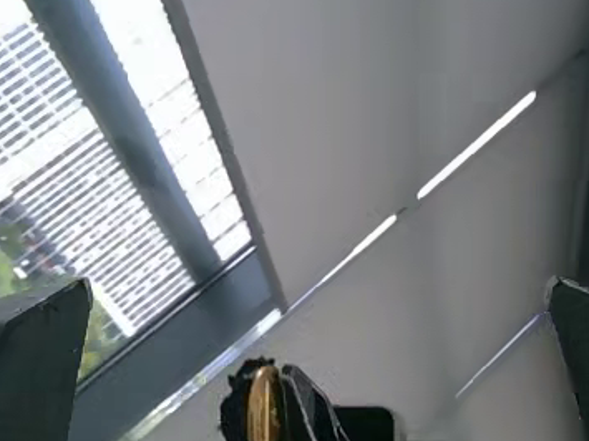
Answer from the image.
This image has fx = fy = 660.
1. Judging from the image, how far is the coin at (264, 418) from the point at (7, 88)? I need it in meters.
About 1.545 m
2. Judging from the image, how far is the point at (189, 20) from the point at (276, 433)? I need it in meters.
About 1.052 m
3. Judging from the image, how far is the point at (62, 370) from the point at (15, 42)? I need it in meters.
About 1.565 m
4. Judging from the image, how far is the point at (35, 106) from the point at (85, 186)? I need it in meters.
About 0.266 m
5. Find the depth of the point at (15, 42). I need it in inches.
About 57.8 in
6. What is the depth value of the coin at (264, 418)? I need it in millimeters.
About 138 mm
